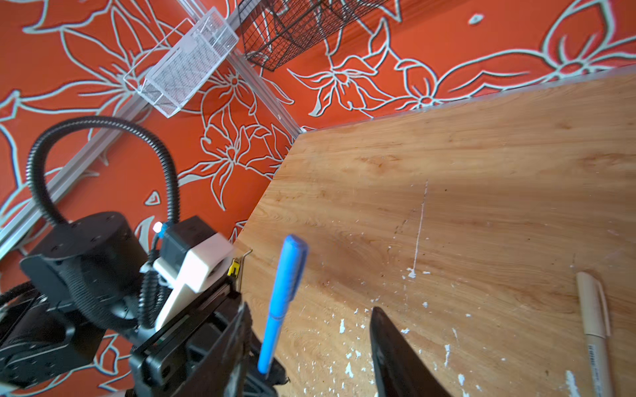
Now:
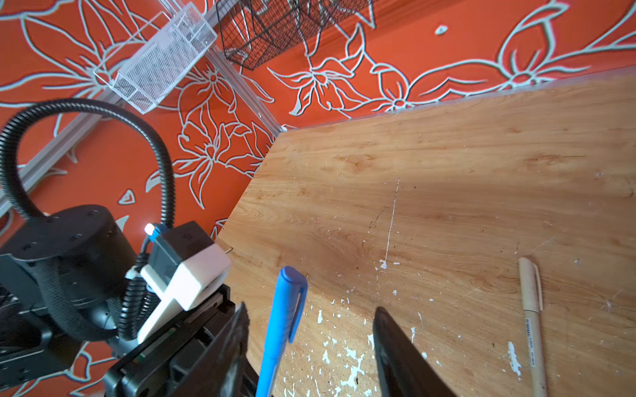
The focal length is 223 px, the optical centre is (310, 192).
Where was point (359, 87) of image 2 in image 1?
[382, 85]
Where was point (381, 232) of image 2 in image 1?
[408, 237]
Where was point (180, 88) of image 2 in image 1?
[203, 91]
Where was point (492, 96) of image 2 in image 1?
[534, 89]
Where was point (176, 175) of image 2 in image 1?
[198, 177]
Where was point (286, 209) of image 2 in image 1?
[306, 212]
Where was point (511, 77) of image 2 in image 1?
[558, 68]
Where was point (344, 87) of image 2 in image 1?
[366, 86]
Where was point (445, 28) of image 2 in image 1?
[480, 17]
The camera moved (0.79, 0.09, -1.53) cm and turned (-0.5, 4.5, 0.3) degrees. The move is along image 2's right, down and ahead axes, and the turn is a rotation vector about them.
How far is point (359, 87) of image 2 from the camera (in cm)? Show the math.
In image 1: (382, 85)
Lens distortion: small, but non-square pixels can throw off triangulation
Depth by eye: about 60.2 cm
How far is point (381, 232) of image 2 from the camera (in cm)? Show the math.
In image 1: (408, 237)
Lens distortion: small
Corrected for the turn = (408, 237) rotated by (0.5, -4.5, -0.3) degrees = (388, 233)
Parallax in x = 388 - 381 = 7 px, too small to triangulate
Depth by eye: about 41.1 cm
